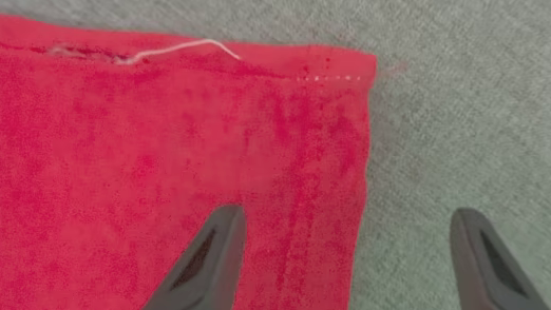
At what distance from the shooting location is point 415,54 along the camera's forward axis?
15.6cm

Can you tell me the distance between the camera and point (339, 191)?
0.148m

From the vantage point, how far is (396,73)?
15.5 centimetres

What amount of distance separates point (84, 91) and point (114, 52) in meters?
0.013

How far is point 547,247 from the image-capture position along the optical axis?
0.157 metres

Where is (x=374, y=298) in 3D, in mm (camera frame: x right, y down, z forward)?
(29, 42, 153)

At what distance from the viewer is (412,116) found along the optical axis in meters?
0.155

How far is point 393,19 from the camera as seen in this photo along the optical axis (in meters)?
0.156

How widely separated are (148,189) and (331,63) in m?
0.061

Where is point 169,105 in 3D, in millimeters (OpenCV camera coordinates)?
(-29, -13, 146)

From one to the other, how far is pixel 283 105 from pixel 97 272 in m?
0.065

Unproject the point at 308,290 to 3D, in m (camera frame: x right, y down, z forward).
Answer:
(0.009, 0.037, 0.146)

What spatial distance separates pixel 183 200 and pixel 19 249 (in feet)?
0.137

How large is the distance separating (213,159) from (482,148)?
0.269 ft

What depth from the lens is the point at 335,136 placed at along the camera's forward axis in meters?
0.149

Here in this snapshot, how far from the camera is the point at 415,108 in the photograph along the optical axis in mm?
156

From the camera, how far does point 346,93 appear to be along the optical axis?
150mm

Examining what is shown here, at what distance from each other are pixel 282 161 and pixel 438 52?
0.197 ft
